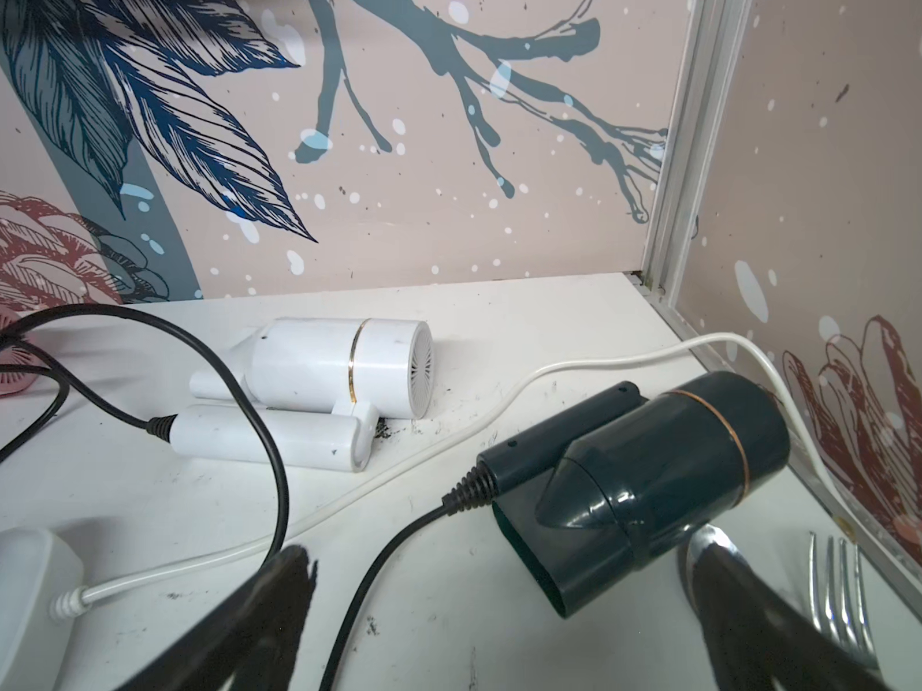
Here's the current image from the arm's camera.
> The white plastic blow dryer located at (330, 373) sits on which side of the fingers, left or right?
Left
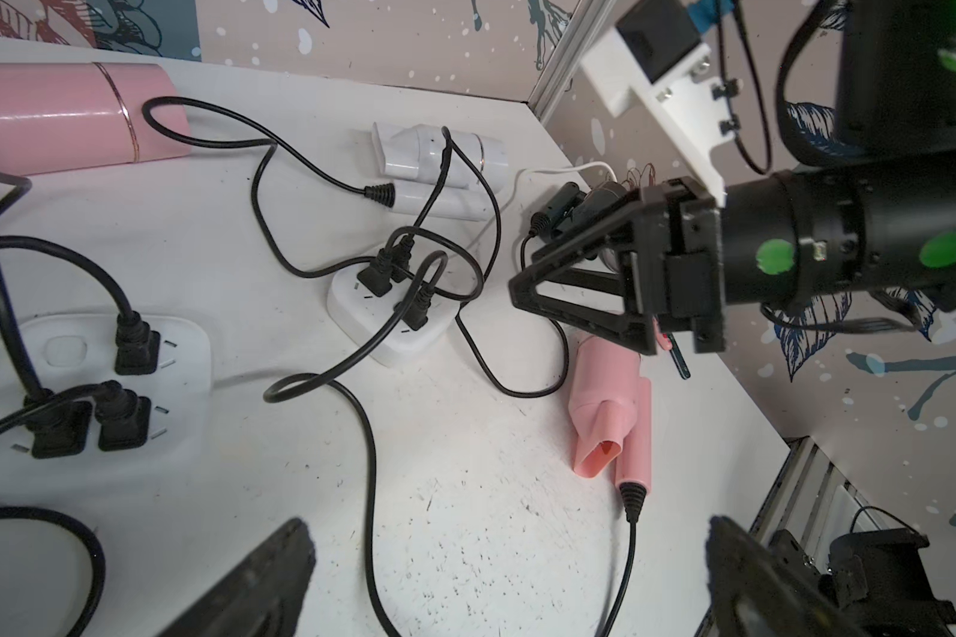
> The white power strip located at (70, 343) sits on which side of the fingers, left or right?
Left
